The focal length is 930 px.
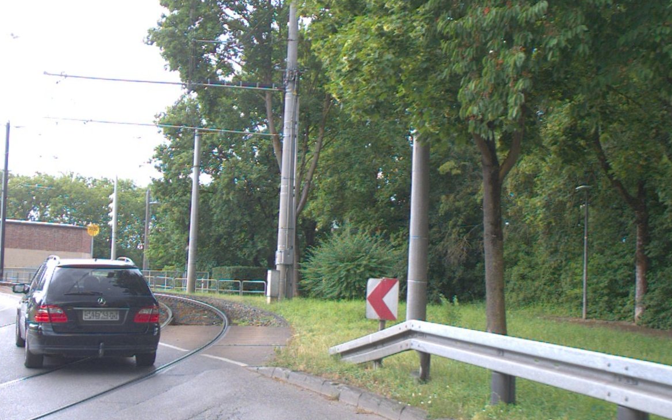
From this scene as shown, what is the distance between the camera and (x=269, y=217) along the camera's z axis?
177 ft

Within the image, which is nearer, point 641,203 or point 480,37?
point 480,37

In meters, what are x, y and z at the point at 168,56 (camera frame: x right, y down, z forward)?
(-6.54, -5.72, 36.11)

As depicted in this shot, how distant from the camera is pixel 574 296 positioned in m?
32.8

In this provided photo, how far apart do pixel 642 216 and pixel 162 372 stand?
21.9m

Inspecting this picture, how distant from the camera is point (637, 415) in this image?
20.2 feet

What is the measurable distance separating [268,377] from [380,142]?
27.2m

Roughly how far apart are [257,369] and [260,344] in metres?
3.77

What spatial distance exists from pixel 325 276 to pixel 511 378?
22.0 meters

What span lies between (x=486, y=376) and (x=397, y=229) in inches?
1229

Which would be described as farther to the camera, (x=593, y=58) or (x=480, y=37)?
(x=593, y=58)

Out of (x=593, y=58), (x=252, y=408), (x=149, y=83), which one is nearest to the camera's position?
(x=252, y=408)

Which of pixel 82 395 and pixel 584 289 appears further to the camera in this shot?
pixel 584 289

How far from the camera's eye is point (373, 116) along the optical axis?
16972 mm

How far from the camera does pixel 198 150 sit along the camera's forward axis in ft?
145

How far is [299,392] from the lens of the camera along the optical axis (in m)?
10.5

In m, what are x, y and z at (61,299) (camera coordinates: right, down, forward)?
(-3.41, 1.06, 11.30)

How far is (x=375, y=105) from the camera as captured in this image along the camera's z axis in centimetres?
1625

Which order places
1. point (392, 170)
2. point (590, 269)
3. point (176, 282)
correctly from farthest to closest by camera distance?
point (176, 282) → point (392, 170) → point (590, 269)

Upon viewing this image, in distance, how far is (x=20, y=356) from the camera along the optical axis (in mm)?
13584

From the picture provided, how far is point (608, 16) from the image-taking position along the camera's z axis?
36.3ft

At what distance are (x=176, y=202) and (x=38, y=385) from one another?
40.3 m

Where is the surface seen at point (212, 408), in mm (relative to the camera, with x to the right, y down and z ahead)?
(-1241, 1912, 9247)
